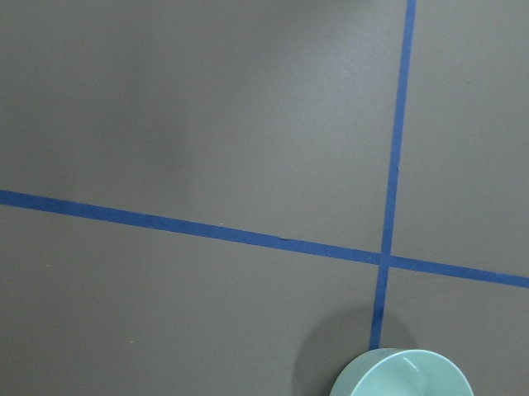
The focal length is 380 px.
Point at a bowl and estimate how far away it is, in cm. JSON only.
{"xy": [384, 371], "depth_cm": 32.2}
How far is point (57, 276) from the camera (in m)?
0.270
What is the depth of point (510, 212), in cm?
37.6
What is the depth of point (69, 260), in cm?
27.3
